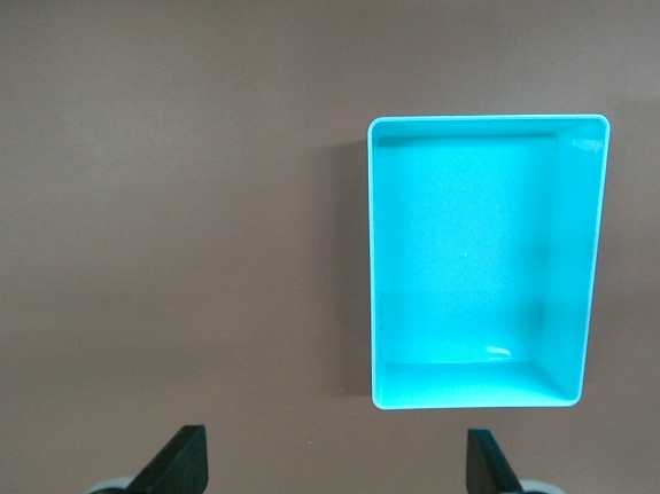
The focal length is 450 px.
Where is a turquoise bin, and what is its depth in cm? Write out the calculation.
Location: (486, 203)
Edges: (371, 263), (594, 259)
Apparent size = sqrt((594 - 371)**2 + (263 - 259)**2) = 223 px
Actual size ~ 25.7 cm
Distance from the camera = focal length * actual size / apparent size = 450 * 25.7 / 223 = 51.9 cm
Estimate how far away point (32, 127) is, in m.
0.535
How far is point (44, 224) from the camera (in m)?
0.562
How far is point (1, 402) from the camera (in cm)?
62.0
